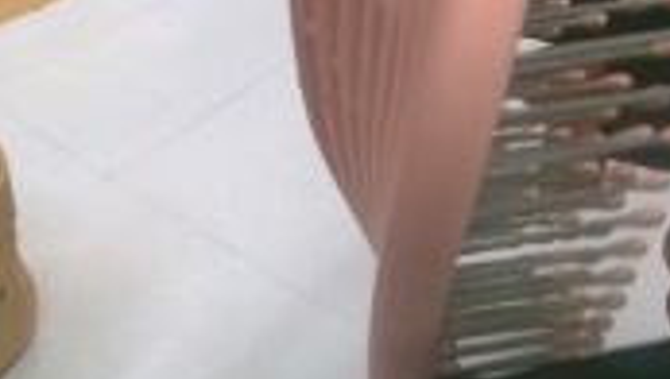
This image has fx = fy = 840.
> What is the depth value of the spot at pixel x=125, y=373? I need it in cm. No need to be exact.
Roughly 31 centimeters.
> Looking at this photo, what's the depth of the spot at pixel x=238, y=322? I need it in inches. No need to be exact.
About 13 inches from the camera.
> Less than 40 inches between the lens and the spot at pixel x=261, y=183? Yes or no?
Yes.
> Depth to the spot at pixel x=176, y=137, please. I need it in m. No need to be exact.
Somewhere near 0.41 meters.
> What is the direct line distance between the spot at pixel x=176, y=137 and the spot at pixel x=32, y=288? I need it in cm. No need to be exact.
Somewhere around 13 centimeters.
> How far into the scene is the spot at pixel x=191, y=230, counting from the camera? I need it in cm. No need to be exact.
The spot at pixel x=191, y=230 sits about 36 centimeters away.
